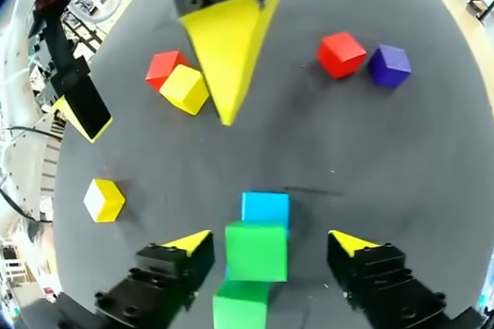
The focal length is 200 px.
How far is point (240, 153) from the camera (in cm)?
16.2
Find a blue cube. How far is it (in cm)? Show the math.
Pixel: (264, 207)
Edge pixels: (241, 211), (288, 211)
Size in pixels = 288 − 241 = 47 px
True size ≈ 3.0 cm
Depth = focal length × true size / size in pixels = 200 × 3.0 / 47 = 12.8 cm
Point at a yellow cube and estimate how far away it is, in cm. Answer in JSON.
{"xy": [184, 90], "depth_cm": 13.9}
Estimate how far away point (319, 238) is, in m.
0.150
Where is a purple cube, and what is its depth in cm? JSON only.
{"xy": [389, 65], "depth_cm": 14.3}
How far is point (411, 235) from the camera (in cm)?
14.8
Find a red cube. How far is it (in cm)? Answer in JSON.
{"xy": [341, 56], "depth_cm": 14.5}
